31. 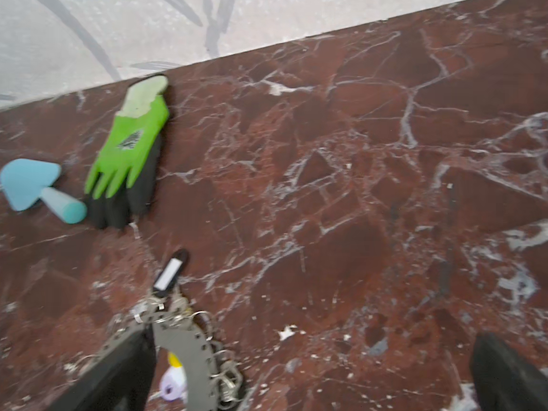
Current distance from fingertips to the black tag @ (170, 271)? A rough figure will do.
~28cm
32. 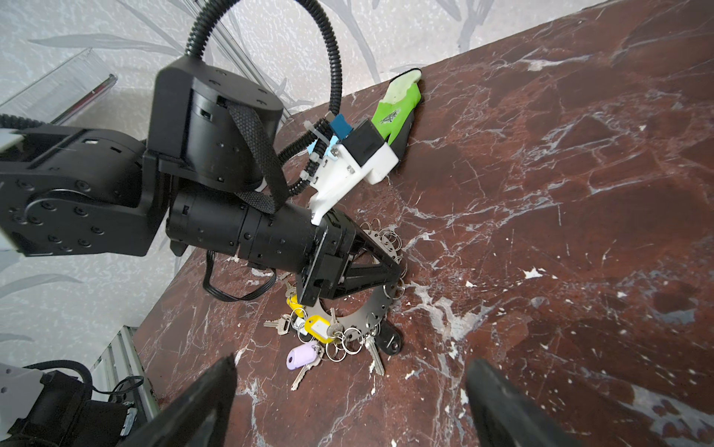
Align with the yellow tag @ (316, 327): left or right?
left
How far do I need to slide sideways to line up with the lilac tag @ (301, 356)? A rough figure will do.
5cm to the left
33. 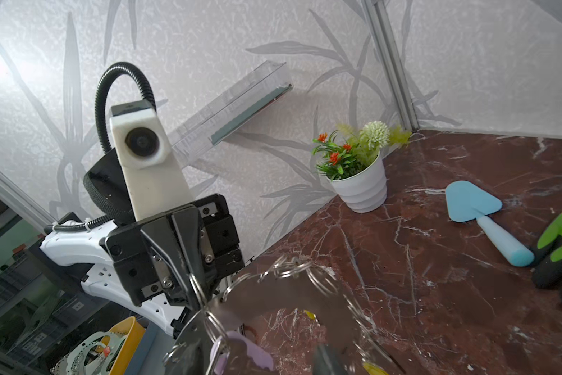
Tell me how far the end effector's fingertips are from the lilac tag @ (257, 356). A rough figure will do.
~5cm
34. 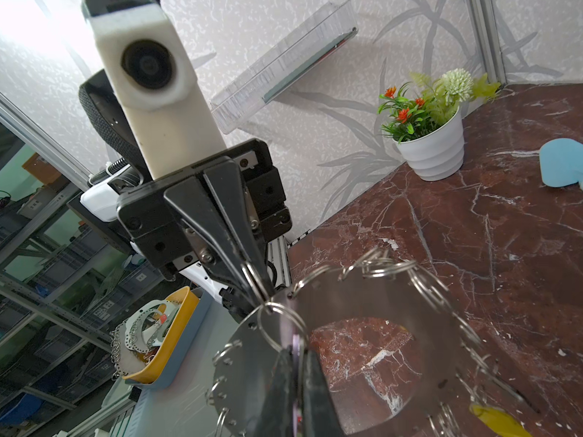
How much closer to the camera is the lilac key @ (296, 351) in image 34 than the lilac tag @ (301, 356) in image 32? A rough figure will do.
20cm
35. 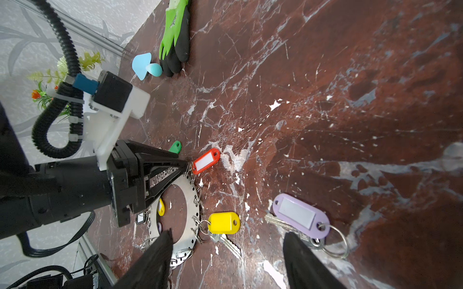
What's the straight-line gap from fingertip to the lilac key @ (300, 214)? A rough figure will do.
~9cm
